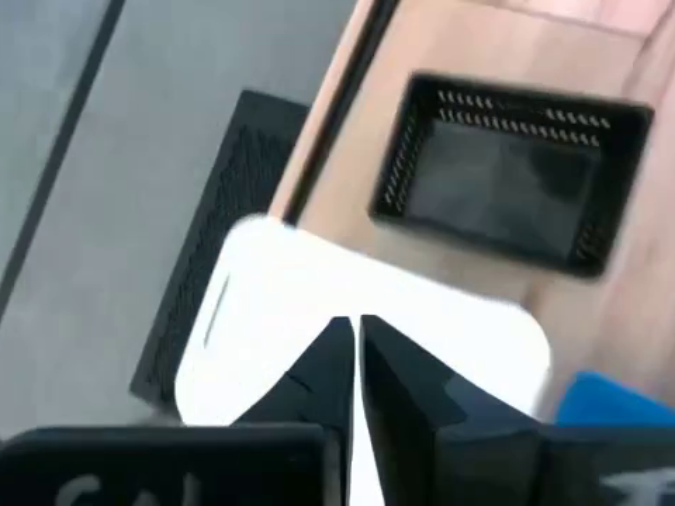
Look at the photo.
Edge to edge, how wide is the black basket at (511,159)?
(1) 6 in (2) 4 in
(1) 6 in
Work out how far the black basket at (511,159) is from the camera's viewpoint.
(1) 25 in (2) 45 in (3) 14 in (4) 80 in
(3) 14 in
